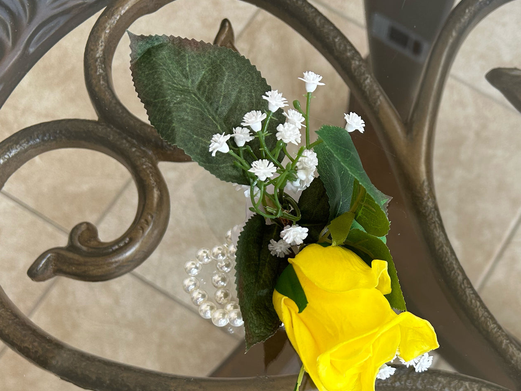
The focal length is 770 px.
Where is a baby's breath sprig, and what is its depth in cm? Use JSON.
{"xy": [270, 164], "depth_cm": 28.8}
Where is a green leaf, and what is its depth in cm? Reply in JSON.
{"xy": [198, 96], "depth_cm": 29.6}
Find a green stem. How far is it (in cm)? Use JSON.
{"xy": [307, 117], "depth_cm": 29.1}
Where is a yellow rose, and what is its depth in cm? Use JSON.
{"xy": [348, 323], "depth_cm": 26.7}
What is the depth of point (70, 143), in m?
0.38
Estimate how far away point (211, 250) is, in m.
0.37
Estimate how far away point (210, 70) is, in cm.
29.7
